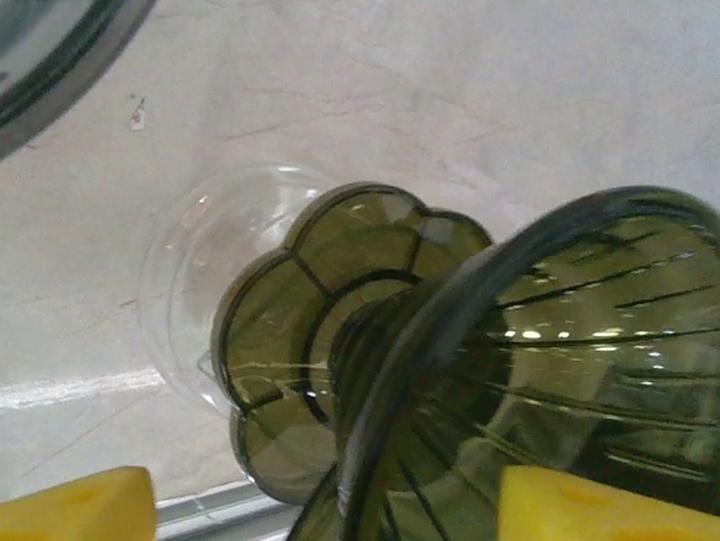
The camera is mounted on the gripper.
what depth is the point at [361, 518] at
Around 3.0 inches.
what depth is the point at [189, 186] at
Around 8.8 inches.
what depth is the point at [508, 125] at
Around 12.0 inches.
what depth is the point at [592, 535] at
Around 2.7 inches.
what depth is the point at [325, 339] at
Around 6.0 inches.
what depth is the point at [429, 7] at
Around 10.5 inches.
